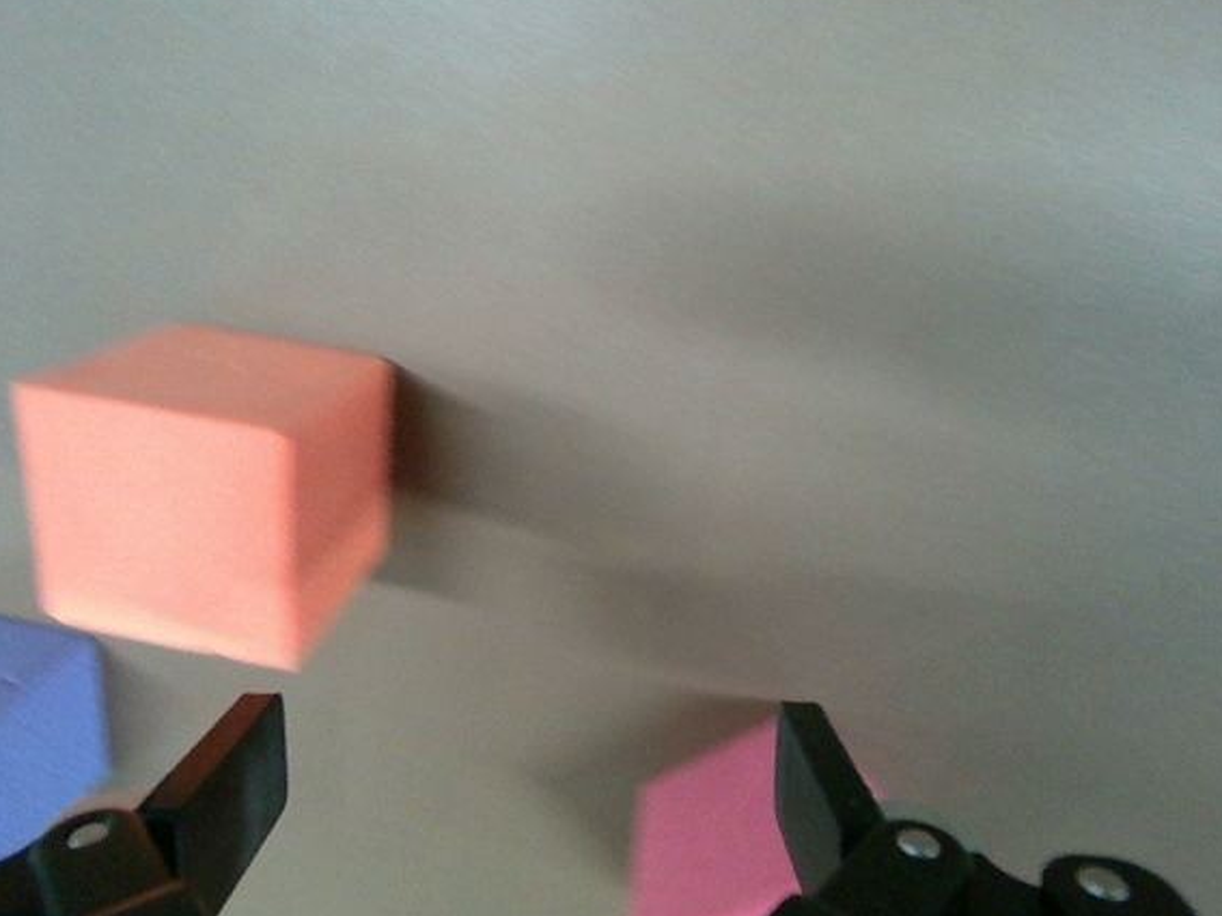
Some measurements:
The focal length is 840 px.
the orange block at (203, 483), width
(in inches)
3.5 in.
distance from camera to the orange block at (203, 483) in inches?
6.9 in.
